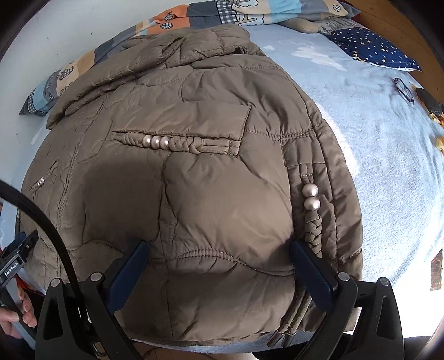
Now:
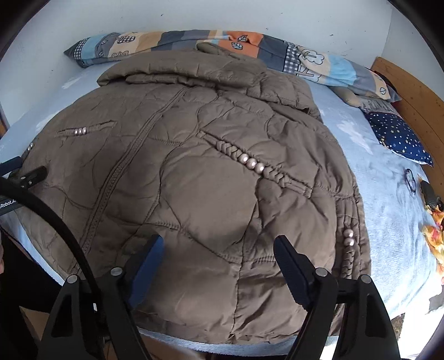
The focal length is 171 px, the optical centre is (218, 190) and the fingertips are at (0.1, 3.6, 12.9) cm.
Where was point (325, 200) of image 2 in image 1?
[263, 152]
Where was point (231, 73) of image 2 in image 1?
[139, 58]
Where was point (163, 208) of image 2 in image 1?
[88, 226]
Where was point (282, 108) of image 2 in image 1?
[206, 62]
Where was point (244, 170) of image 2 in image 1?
[149, 154]
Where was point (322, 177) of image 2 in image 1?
[256, 118]
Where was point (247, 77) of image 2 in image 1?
[155, 52]
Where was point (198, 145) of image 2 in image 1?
[109, 149]
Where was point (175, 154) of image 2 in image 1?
[91, 168]
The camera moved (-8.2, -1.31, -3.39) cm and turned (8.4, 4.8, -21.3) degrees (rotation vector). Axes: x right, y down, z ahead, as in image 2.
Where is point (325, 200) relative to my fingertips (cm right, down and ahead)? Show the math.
In image 1: (263, 152)
Lens distortion: too large to triangulate
Estimated depth ≈ 14.4 cm
Right of the camera ≈ 10.5 cm
Down from the camera ≈ 1.0 cm
Offset = (right, down, depth) - fingertips = (10.5, 1.0, 14.4) - (0.1, 3.6, 12.9) = (10.4, -2.6, 1.5) cm
Between the fingers? no
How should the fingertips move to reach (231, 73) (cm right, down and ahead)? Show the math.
In image 1: (139, 58)
Lens distortion: too large to triangulate
Estimated depth ≈ 24.5 cm
Right of the camera ≈ 2.1 cm
Down from the camera ≈ -20.4 cm
Offset = (right, down, depth) - fingertips = (2.1, -20.4, 24.5) - (0.1, 3.6, 12.9) = (2.0, -24.0, 11.6) cm
Between the fingers? no
